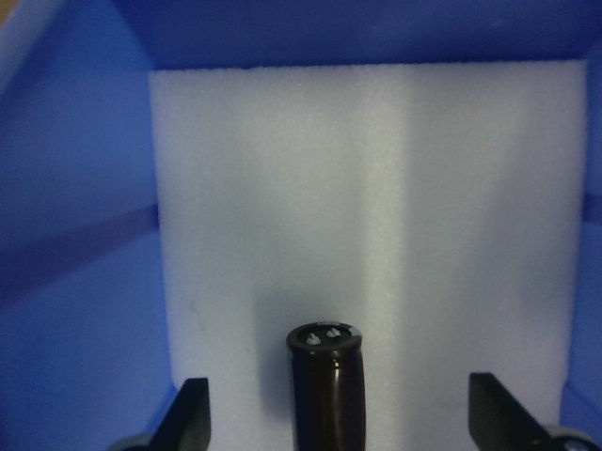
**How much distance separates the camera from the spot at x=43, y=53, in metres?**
The spot at x=43, y=53 sits about 0.116 metres away.

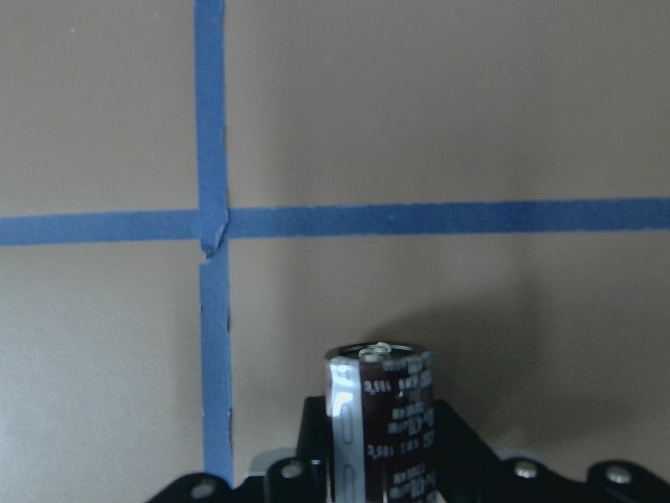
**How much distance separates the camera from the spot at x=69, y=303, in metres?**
The spot at x=69, y=303 sits about 0.166 metres away.

